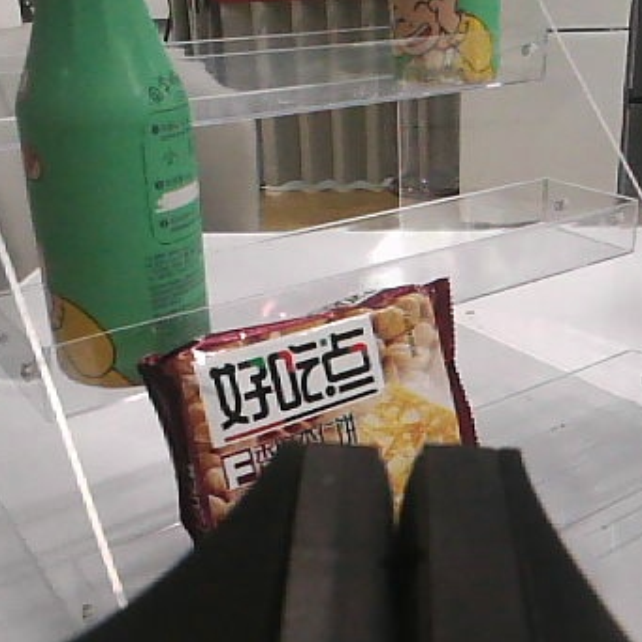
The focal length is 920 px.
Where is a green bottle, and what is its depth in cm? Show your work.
Pixel: (104, 106)
Edges: (23, 146), (190, 121)
Size in pixels = √((190 - 23)² + (146 - 121)²) = 169 px
Actual size ≈ 6.3 cm
Distance = focal length · actual size / size in pixels = 920 · 6.3 / 169 = 34.3 cm
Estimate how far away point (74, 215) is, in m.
0.36
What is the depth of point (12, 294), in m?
0.35
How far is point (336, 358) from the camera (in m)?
0.38
